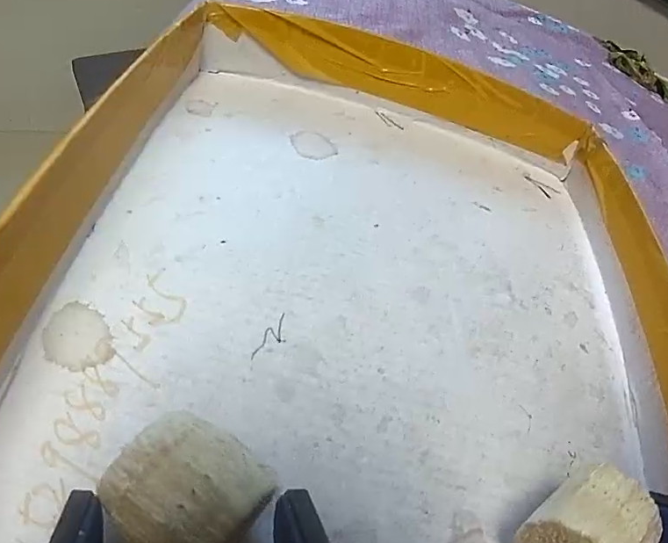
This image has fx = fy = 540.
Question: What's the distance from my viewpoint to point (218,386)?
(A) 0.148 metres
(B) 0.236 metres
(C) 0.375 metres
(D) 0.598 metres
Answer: A

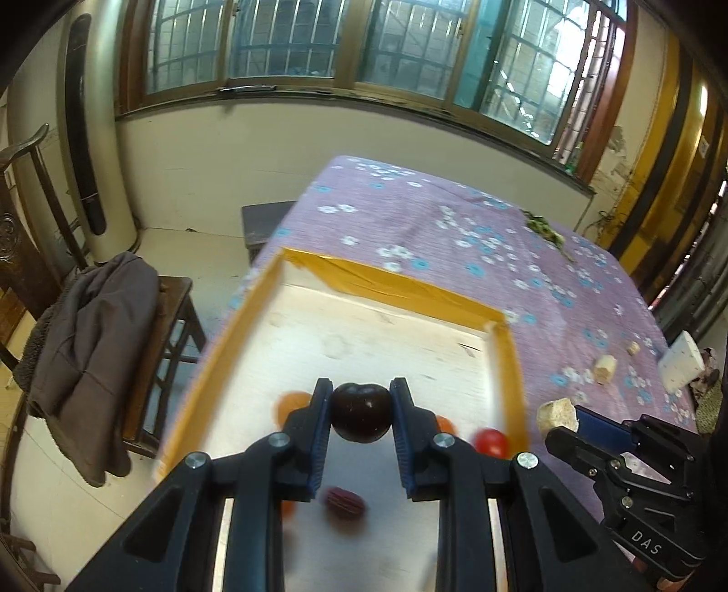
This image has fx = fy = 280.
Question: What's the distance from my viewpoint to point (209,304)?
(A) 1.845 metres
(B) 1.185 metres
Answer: B

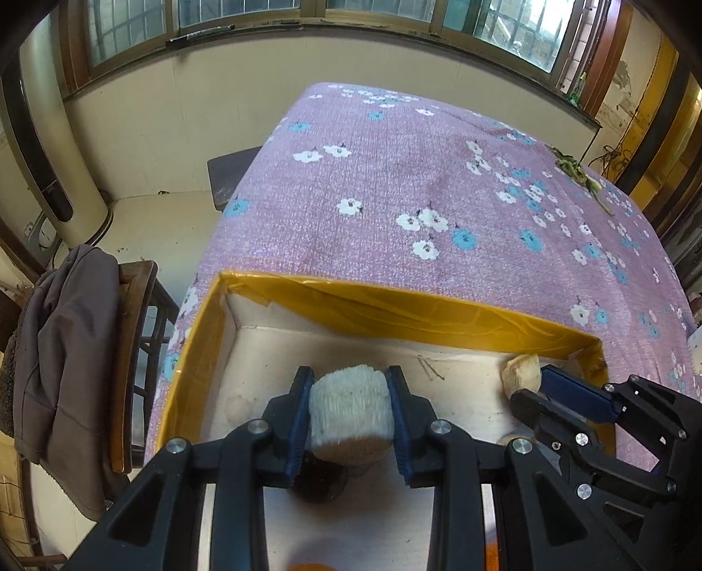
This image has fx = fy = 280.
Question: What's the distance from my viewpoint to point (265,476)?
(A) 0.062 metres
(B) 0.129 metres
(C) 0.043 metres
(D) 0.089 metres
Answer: A

